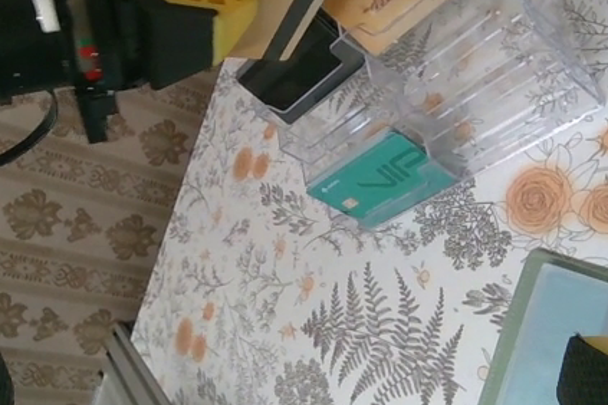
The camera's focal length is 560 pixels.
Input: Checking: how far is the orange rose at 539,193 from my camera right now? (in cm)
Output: Approx. 32.4 centimeters.
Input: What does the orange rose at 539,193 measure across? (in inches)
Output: Approx. 1.4 inches.
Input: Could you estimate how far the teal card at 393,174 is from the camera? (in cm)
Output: Approx. 38.3 centimeters.
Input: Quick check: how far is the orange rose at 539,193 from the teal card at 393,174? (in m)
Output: Approx. 0.095 meters.
